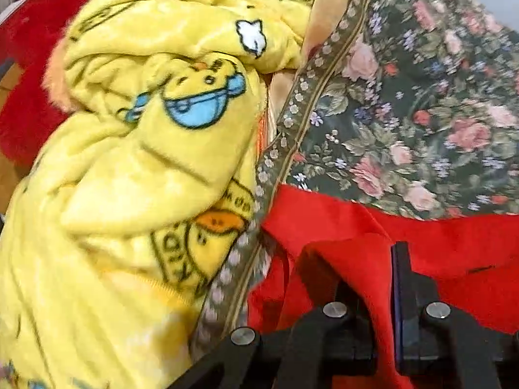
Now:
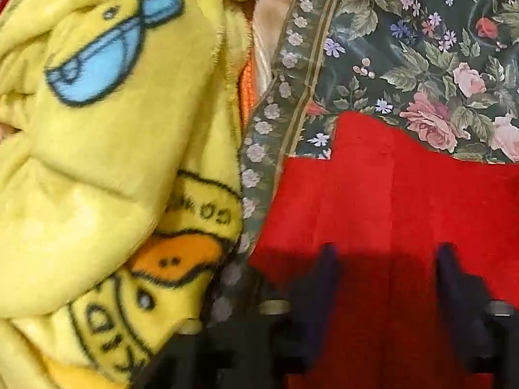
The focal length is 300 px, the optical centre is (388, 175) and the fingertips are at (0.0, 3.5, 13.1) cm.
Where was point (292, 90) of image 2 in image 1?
[287, 142]
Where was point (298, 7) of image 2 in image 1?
[299, 85]
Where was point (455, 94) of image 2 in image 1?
[388, 162]
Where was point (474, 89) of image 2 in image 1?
[403, 160]
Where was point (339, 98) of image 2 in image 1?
[314, 153]
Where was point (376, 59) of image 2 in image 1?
[341, 131]
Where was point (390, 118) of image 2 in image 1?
[343, 172]
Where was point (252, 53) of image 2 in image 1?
[266, 112]
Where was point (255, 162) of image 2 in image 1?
[262, 182]
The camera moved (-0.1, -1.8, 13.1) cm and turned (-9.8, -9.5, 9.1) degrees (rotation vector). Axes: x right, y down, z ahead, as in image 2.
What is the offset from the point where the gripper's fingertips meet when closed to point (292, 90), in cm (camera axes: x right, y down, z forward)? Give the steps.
Same point in image 1: (287, 142)
Lens distortion: small
Corrected for the turn = (287, 142) rotated by (9.8, 9.5, -9.1) degrees = (330, 104)
Disparity in x = 330 - 292 = 38 px
Pixels from centre = 330 - 388 = -58 px
Depth = (focal length * move right - pixels from centre * move ahead) / disparity = (300 * (-0.1) - (-58) * 13.1) / 38 = (-30 - (-759.8)) / 38 = 729.8 / 38 = 19.2 cm
Right of the camera: about -6.6 cm
Down from the camera: about -5.8 cm
Offset = (right, down, depth) - fingertips = (-6.6, -5.8, 19.2) - (0.0, 3.5, 13.1) = (-6.6, -9.3, 6.1) cm
Is that point where the fingertips would close? no
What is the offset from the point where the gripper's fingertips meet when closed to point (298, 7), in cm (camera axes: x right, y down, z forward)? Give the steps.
Same point in image 1: (299, 85)
Lens distortion: too large to triangulate
Depth by eye: about 20.4 cm
Right of the camera: about -7.2 cm
Down from the camera: about -13.4 cm
Offset = (right, down, depth) - fingertips = (-7.2, -13.4, 20.4) - (0.0, 3.5, 13.1) = (-7.2, -16.9, 7.3) cm
Is that point where the fingertips would close? no
